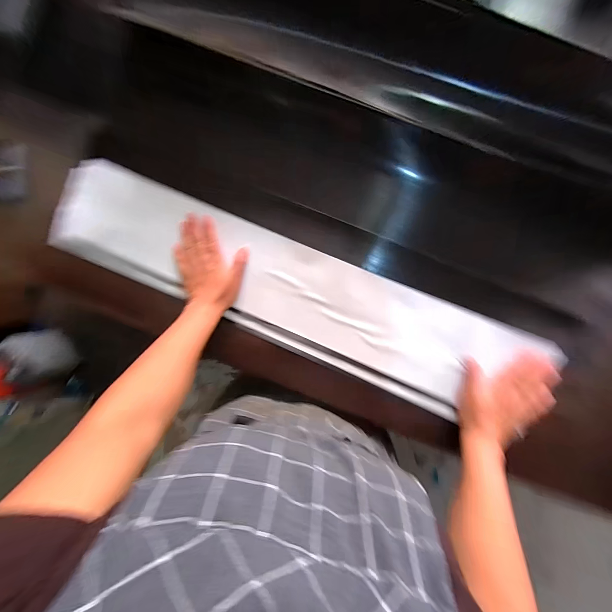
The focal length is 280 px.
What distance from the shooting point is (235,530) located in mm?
180

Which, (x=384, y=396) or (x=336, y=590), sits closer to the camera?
(x=336, y=590)

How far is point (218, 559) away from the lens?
16.2 cm

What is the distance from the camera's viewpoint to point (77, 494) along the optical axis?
0.225m

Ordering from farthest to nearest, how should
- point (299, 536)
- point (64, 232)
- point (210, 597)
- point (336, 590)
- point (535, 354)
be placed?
point (64, 232) > point (535, 354) > point (299, 536) > point (336, 590) > point (210, 597)

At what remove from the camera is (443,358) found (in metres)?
0.460

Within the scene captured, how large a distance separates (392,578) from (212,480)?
0.134 m

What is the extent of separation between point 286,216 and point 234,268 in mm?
138

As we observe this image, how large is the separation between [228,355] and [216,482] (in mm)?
321

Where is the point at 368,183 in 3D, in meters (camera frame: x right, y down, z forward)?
(0.113, -0.220, 0.504)

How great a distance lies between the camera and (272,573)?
16.2 centimetres

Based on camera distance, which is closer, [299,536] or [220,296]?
[299,536]

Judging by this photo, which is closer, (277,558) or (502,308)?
(277,558)

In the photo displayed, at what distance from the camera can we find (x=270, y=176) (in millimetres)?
484

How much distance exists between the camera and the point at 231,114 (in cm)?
44.2

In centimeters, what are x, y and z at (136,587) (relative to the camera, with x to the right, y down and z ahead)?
(-8.8, 14.6, 14.6)

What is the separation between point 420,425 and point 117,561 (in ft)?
1.412

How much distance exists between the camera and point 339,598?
0.546ft

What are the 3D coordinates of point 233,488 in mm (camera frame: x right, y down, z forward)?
(-53, 132, 204)

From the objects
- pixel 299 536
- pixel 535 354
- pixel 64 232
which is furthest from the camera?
pixel 64 232

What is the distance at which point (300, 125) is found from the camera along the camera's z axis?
1.544 feet

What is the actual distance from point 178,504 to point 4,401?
4.480 ft

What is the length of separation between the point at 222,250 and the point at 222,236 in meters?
0.024
